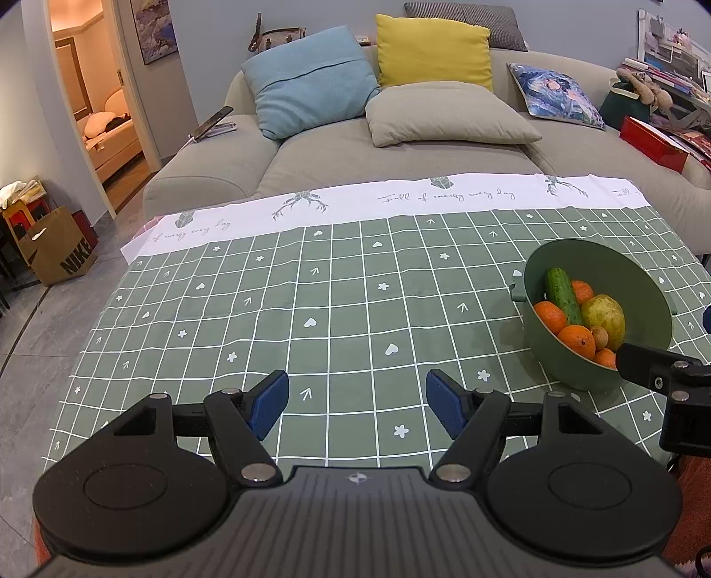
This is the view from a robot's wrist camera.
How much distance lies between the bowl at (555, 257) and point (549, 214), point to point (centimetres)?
~23.6 cm
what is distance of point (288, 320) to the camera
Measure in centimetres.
I'd estimate 41.5 cm.
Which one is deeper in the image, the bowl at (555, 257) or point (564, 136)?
I think point (564, 136).
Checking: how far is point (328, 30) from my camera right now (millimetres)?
It's about 962 mm away.
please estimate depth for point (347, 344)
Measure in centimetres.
38.2 cm, roughly.
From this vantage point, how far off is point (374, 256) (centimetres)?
Depth: 49.0 cm.
